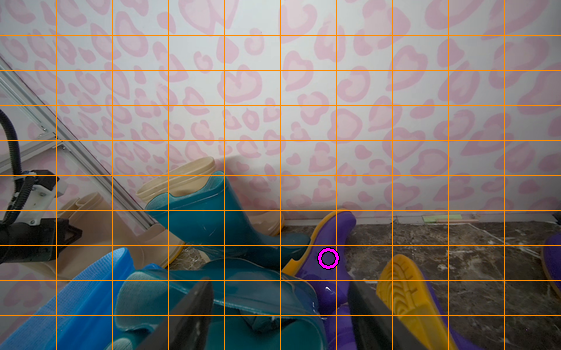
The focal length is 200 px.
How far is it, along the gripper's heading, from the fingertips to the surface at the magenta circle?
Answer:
Counting only the direction the gripper points, the surface at the magenta circle is ahead of the jaw tips by 0.219 m.
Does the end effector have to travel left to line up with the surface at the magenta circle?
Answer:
No
